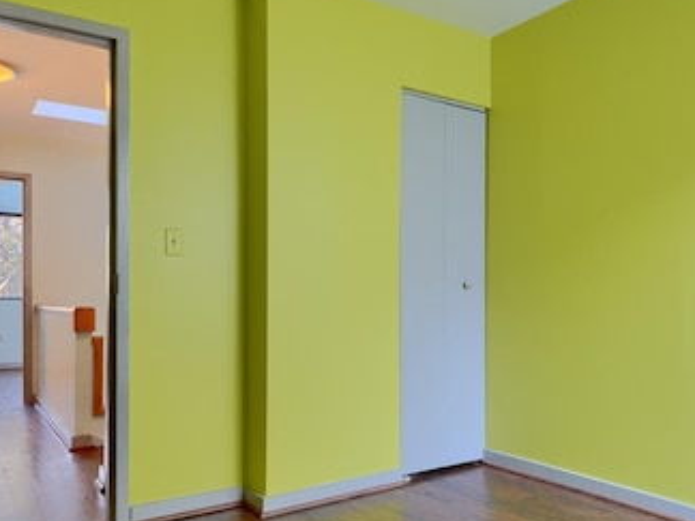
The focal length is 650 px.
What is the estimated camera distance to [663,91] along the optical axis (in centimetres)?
264

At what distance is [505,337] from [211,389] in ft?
5.04

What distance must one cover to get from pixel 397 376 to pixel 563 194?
3.99 ft

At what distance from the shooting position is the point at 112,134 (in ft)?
9.15

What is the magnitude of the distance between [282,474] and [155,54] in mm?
1866

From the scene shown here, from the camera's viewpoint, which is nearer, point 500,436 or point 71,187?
point 500,436

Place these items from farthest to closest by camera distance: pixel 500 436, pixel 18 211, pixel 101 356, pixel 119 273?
pixel 18 211
pixel 101 356
pixel 500 436
pixel 119 273

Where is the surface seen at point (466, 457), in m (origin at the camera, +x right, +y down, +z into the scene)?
(0.66, 1.08, 3.46)

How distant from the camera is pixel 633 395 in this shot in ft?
8.88

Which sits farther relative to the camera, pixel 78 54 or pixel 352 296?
pixel 78 54

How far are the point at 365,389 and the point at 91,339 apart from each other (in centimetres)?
190

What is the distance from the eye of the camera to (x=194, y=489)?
9.40 ft

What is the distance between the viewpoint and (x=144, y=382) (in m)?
2.80

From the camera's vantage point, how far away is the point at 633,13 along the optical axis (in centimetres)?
278

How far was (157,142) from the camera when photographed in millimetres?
2865

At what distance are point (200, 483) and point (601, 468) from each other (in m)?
1.80

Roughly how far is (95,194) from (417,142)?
13.3 feet

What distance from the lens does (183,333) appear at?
9.48 feet

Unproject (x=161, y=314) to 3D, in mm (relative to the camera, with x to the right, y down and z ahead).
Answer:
(-765, 232, 2845)

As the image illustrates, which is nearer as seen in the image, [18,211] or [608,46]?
[608,46]

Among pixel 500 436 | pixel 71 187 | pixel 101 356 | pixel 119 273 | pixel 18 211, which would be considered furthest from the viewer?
pixel 18 211

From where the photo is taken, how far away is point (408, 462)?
3.24 meters

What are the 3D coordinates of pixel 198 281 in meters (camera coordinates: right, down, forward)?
(-0.63, 0.10, 2.93)
